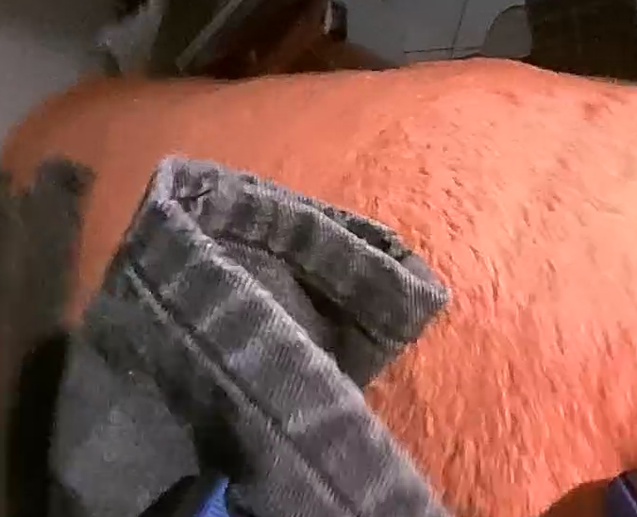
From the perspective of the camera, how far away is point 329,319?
5.63 inches

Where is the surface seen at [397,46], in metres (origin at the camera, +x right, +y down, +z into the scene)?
(0.107, -0.316, 0.819)

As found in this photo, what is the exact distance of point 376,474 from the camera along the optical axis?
0.107 m

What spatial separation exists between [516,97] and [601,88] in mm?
27

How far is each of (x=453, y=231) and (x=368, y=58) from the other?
26.67 inches

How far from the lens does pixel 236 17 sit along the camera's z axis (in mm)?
772

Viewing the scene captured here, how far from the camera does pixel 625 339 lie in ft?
0.354

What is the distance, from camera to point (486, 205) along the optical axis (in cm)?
14.9

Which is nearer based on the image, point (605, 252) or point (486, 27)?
point (605, 252)

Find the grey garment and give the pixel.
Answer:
[275,382]

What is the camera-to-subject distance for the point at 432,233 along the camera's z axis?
155 mm

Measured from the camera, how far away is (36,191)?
0.408m

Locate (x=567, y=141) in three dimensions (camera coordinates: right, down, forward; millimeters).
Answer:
(66, -33, 145)

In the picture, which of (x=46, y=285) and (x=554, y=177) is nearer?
(x=554, y=177)

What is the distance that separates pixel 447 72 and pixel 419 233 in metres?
0.079

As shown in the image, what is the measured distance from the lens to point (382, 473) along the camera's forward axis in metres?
0.107

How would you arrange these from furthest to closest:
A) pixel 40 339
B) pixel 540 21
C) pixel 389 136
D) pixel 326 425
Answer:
pixel 540 21 → pixel 40 339 → pixel 389 136 → pixel 326 425

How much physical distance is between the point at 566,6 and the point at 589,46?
69mm
